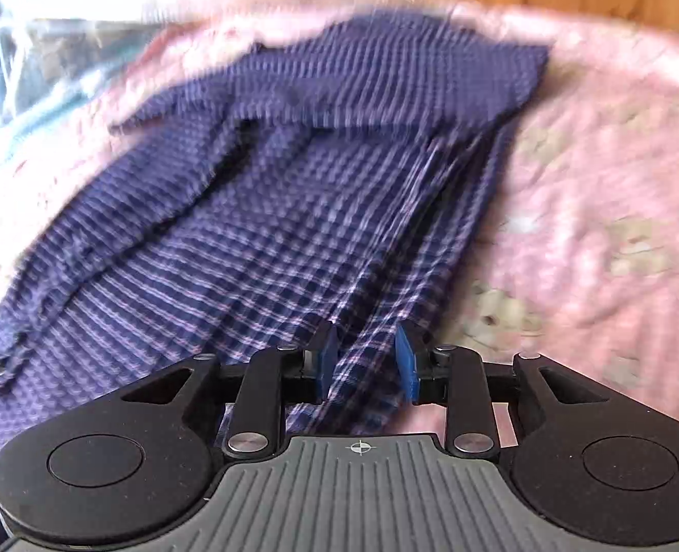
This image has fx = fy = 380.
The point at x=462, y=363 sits nine centimetres from the camera.
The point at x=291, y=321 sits twenty-two centimetres from the camera.
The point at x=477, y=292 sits twenty-one centimetres from the camera.
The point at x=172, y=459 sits five centimetres from the camera.
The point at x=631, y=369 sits sixteen centimetres from the camera.
